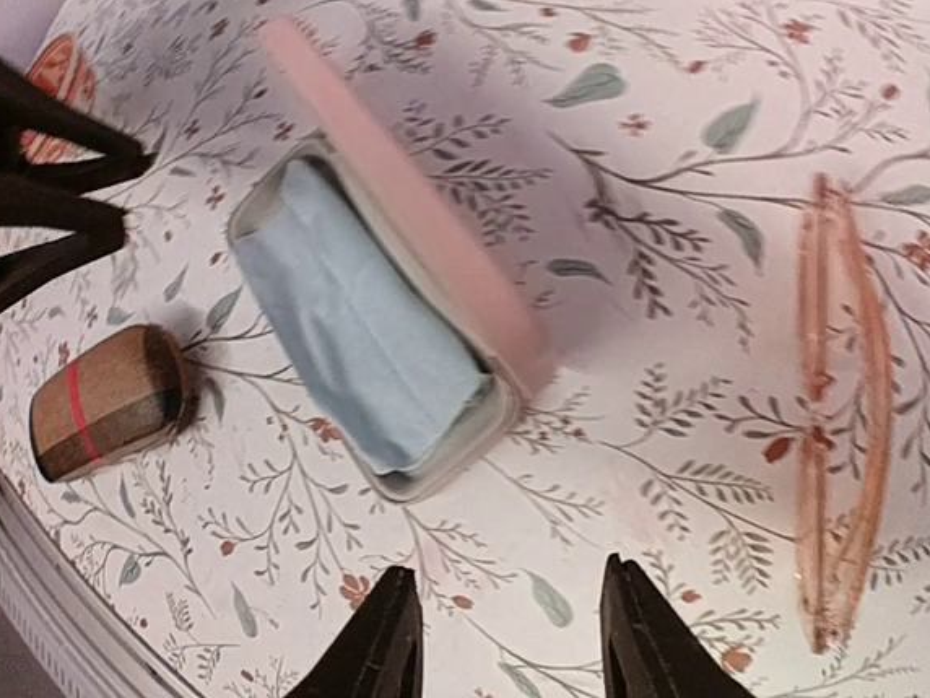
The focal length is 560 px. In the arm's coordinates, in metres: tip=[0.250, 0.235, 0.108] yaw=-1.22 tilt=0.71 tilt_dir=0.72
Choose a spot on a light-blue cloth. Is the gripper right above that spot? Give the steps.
Light-blue cloth: at (376, 357)
Going straight down, the gripper lands at: (593, 505)
Offset right in the image ≈ -0.083 m
Offset up in the image ≈ 0.058 m
Image right, in the arm's axes = (cos(yaw), sin(yaw)) = (cos(-1.22), sin(-1.22)) = (0.344, -0.939)
Image up, in the arm's axes = (-sin(yaw), cos(yaw)) = (0.939, 0.344)
Move = offset right * image right + offset up * image up = -0.083 * (0.344, -0.939) + 0.058 * (0.939, 0.344) = (0.026, 0.098) m
Goal = tip + move = (0.250, 0.235) + (0.026, 0.098) = (0.276, 0.333) m
Distance to move = sqrt(0.026^2 + 0.098^2) = 0.101 m
Lined up (within 0.02 m)? 0.101 >= 0.02, so no
